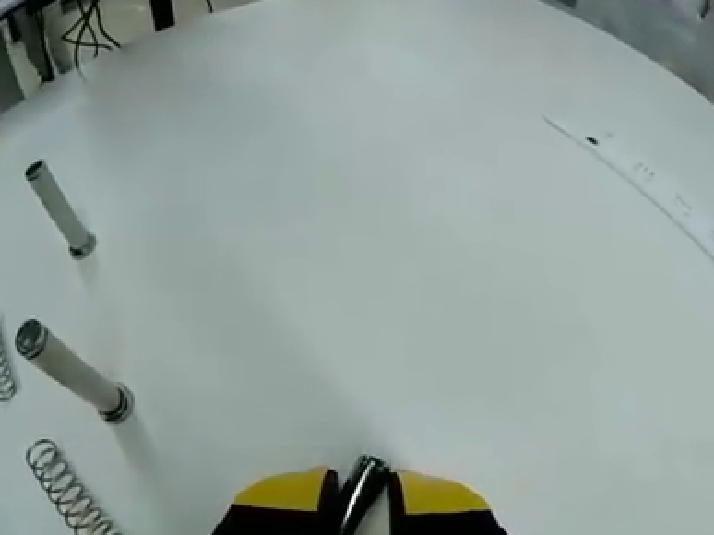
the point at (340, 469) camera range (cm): 12.1
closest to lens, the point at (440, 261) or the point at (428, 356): point at (428, 356)
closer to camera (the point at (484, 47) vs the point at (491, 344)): point at (491, 344)
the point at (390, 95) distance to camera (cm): 27.8
